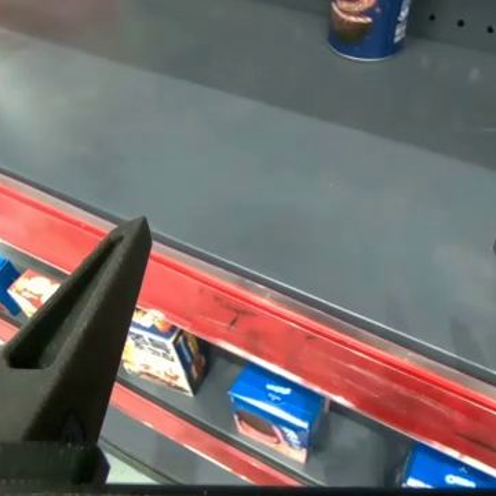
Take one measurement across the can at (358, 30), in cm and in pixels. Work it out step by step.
True span: about 6.4 cm
Opposite edges: (329, 30), (405, 30)
Span in the image = 405 - 329 = 76 px
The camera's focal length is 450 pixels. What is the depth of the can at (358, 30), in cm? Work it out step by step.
Depth = focal length * true span / span in the image = 450 * 6.4 / 76 = 37.9 cm
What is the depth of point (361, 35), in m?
0.364
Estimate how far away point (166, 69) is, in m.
0.370
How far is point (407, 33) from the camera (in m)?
0.406
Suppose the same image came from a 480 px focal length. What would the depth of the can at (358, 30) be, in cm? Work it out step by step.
Depth = focal length * true span / span in the image = 480 * 6.4 / 76 = 40.4 cm
